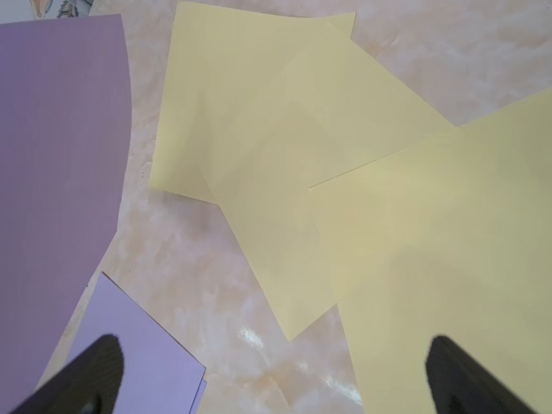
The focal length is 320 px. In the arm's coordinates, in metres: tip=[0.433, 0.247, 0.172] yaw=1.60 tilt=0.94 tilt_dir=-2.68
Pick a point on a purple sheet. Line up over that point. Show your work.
Purple sheet: at (163, 373)
Where the gripper would land: (388, 331)
Gap right in the image ≈ -0.218 m
Gap up in the image ≈ -0.044 m
Image right, in the arm's axes = (cos(yaw), sin(yaw)) = (cos(1.60), sin(1.60)) = (-0.029, 1.000)
Image up, in the arm's axes = (-sin(yaw), cos(yaw)) = (-1.000, -0.029)
Move = gap right × image right + gap up × image up = -0.218 × (-0.029, 1.000) + (-0.044) × (-1.000, -0.029) = (0.050, -0.217) m
New position = tip + move = (0.433, 0.247) + (0.050, -0.217) = (0.483, 0.030) m
Distance to move = √(0.050² + (-0.217)²) = 0.223 m
Lined up to begin with (within 0.02 m)? 0.223 ≥ 0.02, so no
